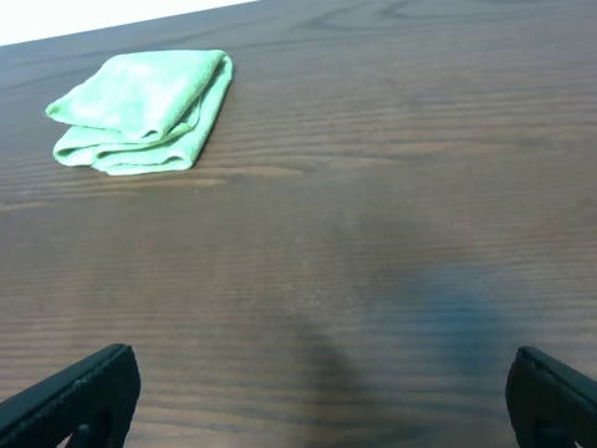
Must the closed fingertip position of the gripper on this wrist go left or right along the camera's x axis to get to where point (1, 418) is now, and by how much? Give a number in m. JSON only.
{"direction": "left", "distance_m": 0.048}

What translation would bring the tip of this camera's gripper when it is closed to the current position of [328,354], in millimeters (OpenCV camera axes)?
(13, 36, 122)

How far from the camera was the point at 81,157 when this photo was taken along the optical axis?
1.181 feet

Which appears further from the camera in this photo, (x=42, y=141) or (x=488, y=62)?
(x=42, y=141)

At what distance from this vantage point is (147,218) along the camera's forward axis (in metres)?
0.313

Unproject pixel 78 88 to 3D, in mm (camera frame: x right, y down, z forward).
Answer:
(-215, -132, 405)

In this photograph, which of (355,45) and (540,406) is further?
(355,45)

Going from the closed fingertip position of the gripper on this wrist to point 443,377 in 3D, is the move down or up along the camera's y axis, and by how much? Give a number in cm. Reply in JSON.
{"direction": "down", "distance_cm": 4.3}

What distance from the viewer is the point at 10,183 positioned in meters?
0.378

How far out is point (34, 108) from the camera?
1.522 feet

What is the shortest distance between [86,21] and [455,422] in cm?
66.5

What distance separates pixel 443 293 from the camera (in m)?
0.225

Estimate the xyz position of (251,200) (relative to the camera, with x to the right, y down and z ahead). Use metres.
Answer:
(-0.034, -0.017, 0.303)

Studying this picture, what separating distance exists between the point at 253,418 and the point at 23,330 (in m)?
0.172

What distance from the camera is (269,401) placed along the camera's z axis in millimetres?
209

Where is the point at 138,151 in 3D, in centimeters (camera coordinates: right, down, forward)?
(-13.4, -6.1, 34.6)

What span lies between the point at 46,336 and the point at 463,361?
0.825 ft

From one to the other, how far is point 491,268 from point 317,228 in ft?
0.364

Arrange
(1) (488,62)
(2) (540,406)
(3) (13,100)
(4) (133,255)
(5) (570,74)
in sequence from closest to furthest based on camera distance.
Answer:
1. (2) (540,406)
2. (4) (133,255)
3. (5) (570,74)
4. (1) (488,62)
5. (3) (13,100)

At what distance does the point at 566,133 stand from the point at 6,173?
48.1 centimetres

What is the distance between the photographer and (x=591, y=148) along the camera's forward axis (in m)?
0.269

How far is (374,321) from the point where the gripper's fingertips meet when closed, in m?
0.135

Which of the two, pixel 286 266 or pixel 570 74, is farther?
pixel 570 74

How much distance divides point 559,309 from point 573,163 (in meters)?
0.115

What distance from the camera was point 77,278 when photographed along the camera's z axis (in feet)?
0.948

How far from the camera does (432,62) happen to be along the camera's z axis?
0.370 m

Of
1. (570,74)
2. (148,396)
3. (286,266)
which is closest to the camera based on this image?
(148,396)
